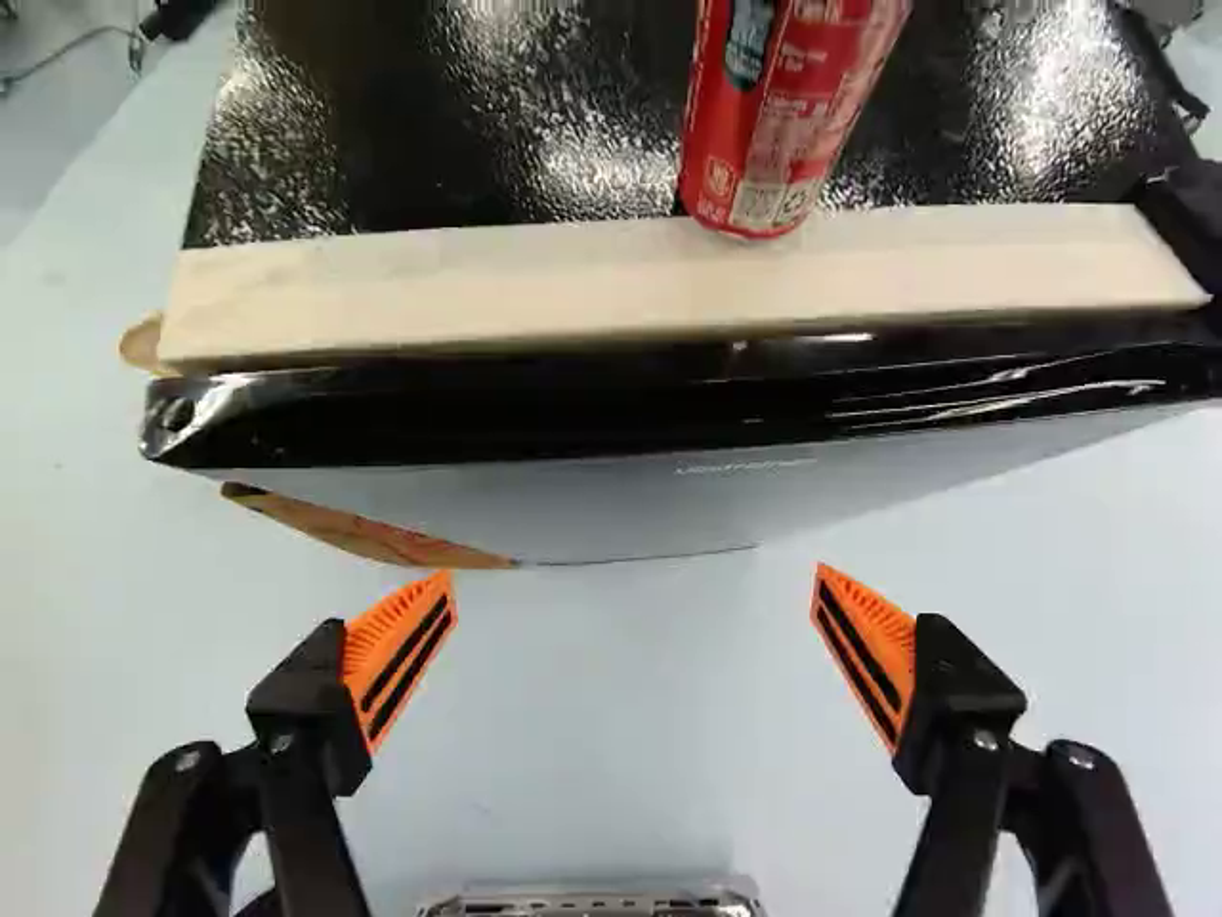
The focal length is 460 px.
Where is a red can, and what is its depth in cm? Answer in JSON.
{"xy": [787, 113], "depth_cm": 13.4}
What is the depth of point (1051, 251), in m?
0.188
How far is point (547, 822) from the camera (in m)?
0.831
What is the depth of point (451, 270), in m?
0.179
